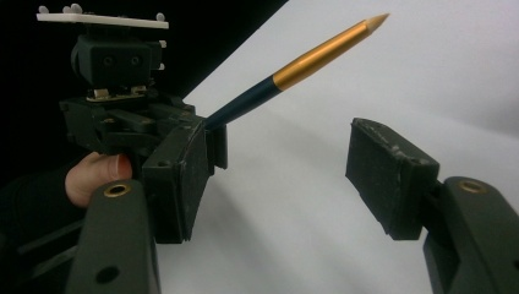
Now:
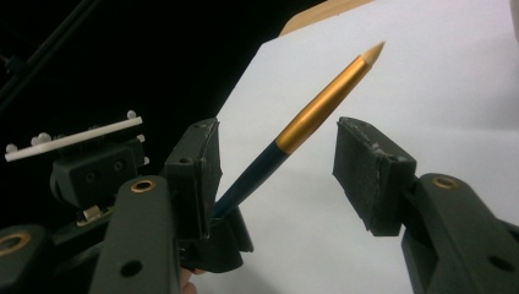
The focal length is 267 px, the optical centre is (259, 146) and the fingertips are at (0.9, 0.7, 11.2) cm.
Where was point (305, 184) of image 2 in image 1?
[298, 136]
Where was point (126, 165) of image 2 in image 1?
[142, 63]
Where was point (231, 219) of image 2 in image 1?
[216, 134]
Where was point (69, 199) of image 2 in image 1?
[84, 74]
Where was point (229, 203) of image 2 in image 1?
[218, 121]
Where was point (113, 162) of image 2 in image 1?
[131, 55]
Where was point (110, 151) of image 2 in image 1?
[132, 44]
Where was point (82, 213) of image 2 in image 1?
[93, 91]
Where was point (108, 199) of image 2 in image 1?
[117, 87]
